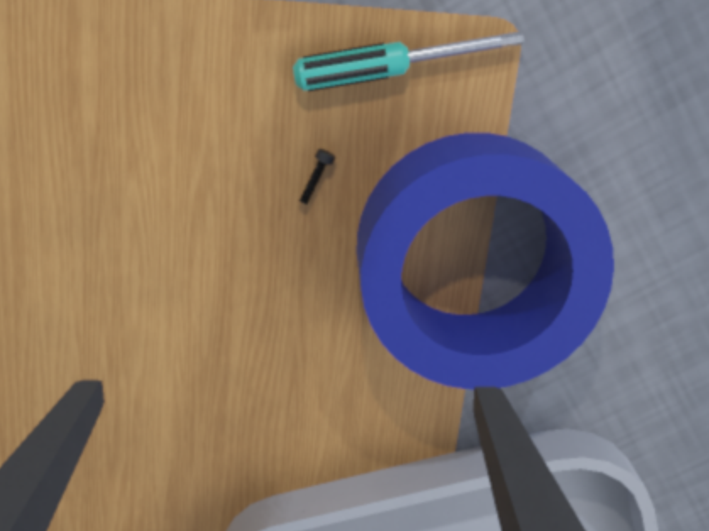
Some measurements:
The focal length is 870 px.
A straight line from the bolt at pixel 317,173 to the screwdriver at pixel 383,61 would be 6.1 centimeters long.
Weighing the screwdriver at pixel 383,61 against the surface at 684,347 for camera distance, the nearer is the screwdriver at pixel 383,61.
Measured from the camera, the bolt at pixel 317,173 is 41.3 centimeters away.
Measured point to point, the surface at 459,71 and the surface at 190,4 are 12.7 centimeters apart.
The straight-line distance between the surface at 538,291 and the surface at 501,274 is 2.2 centimeters.
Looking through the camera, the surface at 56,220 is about 42.2 centimeters away.
